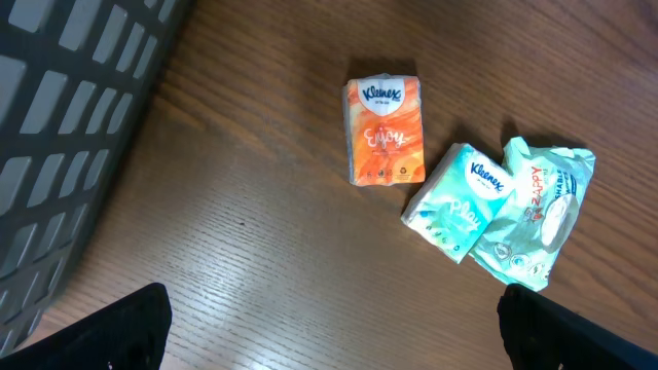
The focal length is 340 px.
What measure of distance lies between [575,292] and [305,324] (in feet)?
0.77

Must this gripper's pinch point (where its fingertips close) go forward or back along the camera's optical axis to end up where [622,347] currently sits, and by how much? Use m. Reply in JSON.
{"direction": "back", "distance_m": 0.036}

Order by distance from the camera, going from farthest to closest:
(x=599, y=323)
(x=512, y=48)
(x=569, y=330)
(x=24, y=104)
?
1. (x=599, y=323)
2. (x=512, y=48)
3. (x=24, y=104)
4. (x=569, y=330)

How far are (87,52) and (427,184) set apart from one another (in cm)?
21.6

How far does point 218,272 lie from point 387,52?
0.21 metres

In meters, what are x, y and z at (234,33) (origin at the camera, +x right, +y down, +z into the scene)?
(-0.071, -0.112, 0.244)

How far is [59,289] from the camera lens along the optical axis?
237 mm

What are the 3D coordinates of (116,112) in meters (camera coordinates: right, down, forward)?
(-0.123, -0.042, 0.189)

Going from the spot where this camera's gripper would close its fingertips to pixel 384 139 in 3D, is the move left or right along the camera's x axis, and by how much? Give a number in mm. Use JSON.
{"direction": "right", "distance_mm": 37}

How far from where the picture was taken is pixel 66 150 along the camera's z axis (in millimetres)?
158

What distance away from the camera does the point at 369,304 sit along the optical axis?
273 mm

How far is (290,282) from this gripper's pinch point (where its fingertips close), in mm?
178

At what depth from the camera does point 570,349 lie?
6.7cm

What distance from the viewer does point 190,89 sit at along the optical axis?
24.5 centimetres

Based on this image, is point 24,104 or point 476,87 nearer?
point 24,104

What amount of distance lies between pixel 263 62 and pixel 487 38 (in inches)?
6.88

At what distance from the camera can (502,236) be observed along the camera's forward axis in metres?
0.24

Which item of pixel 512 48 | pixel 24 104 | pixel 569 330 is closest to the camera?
pixel 569 330

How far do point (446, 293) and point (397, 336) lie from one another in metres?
0.06

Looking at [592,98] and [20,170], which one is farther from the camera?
[592,98]

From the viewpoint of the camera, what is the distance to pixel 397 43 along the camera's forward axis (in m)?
0.25

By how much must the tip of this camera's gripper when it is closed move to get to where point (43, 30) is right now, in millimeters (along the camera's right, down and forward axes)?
(-97, -87, 17)

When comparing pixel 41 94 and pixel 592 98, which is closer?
pixel 41 94

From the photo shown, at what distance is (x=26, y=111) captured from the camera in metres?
0.12

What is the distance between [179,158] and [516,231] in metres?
0.26

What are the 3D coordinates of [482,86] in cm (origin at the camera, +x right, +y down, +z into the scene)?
(12.0, -7.9, 26.3)

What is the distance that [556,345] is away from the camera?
7.1 cm
